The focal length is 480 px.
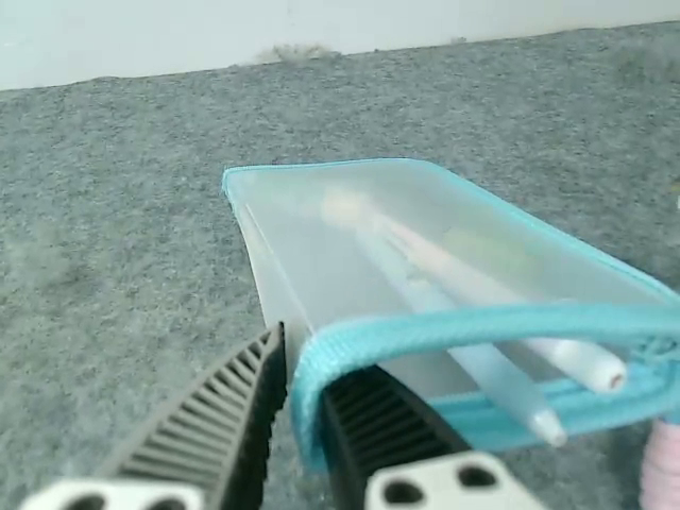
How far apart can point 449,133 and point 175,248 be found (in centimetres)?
20.0

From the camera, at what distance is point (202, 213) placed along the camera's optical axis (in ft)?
0.936

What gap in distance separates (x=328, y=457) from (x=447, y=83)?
34.1 centimetres

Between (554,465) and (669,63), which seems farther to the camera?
(669,63)

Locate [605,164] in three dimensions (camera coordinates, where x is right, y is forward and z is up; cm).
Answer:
(17.1, 30.9, 5.8)

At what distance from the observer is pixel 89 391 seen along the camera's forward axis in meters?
0.209

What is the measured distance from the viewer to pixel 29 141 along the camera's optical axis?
338 mm

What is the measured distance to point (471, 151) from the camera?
12.68 inches

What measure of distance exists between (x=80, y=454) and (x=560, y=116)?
0.354 m

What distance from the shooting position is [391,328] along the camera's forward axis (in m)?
0.111

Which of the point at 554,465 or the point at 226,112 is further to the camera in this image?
the point at 226,112

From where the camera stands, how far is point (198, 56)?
15.59 inches

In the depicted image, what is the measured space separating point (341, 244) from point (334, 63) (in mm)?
246

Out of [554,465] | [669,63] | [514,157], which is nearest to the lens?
[554,465]

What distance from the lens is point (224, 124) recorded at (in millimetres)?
349

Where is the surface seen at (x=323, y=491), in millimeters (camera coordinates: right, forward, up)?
(-6, 181, -89)

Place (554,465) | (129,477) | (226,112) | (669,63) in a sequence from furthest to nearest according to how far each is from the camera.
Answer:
(669,63) > (226,112) > (554,465) > (129,477)

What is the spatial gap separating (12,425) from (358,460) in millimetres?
182

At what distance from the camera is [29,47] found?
0.367 metres

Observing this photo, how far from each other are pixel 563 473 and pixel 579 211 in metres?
0.156

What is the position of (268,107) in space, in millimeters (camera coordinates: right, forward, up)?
(-53, 363, 111)

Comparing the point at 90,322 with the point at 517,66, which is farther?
the point at 517,66

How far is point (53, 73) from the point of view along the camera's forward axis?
15.16 inches
